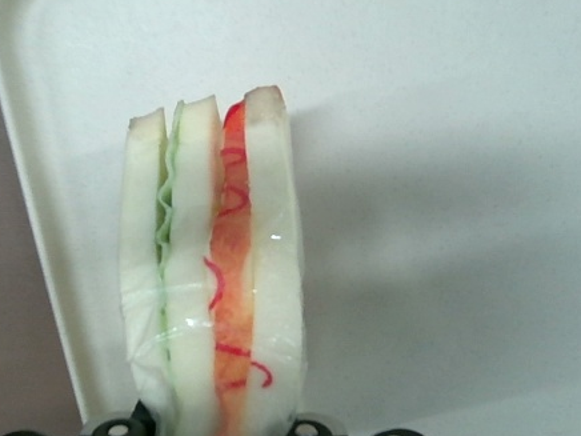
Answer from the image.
The surface at (541, 348) appears at a camera distance of 235 millimeters.
The surface at (227, 212) is at a depth of 139 millimeters.
Looking through the camera, the surface at (80, 292) is about 217 millimeters away.
In the comparison between the surface at (467, 92) and the surface at (289, 406), the closer to the camera is the surface at (289, 406).
